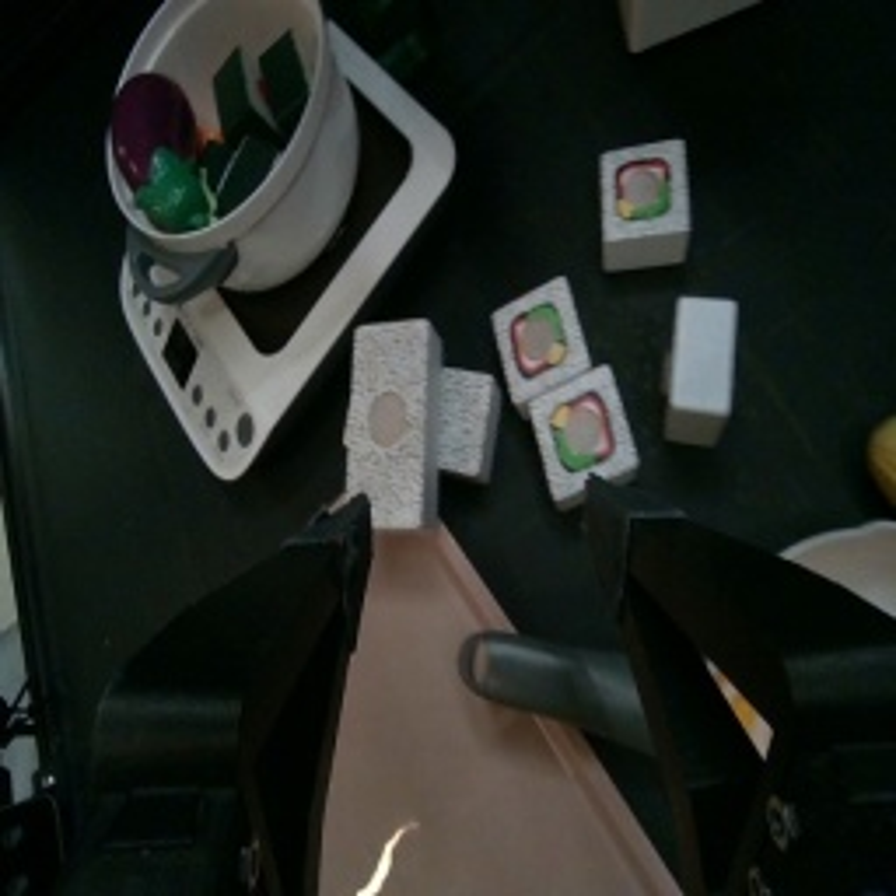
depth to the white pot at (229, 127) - 10.8 in
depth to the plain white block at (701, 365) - 8.7 in
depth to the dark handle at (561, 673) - 8.2 in
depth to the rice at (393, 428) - 9.9 in
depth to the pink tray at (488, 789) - 9.2 in
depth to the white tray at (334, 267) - 11.6 in
